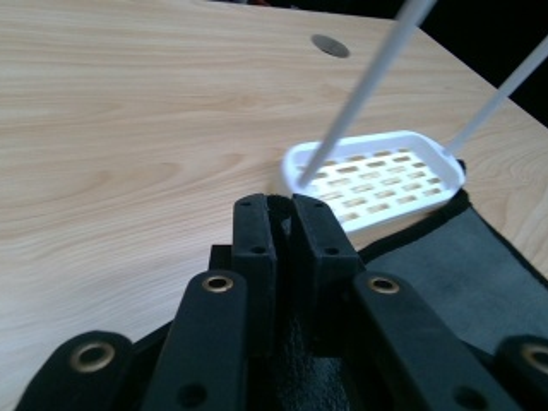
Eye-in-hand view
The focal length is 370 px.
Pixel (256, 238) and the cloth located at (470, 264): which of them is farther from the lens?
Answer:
The cloth located at (470, 264)
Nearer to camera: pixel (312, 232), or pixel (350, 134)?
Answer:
Pixel (312, 232)
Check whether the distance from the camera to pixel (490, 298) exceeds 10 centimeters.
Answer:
Yes
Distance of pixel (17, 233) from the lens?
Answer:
~16.8 centimeters
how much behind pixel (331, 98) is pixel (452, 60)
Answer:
~20.3 centimeters
